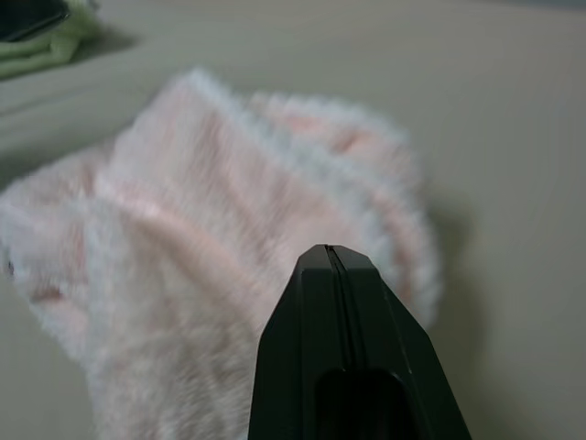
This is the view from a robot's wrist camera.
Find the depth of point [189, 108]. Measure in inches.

The camera is 5.5 in from point [189, 108].

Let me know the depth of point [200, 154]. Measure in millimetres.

Looks like 132 mm.

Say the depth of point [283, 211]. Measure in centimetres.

Point [283, 211] sits about 11.7 cm away.

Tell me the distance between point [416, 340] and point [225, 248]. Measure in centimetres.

~6.9 cm

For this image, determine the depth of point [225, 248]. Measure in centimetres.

It's about 11.7 cm away.

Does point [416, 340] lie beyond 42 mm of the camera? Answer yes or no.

Yes

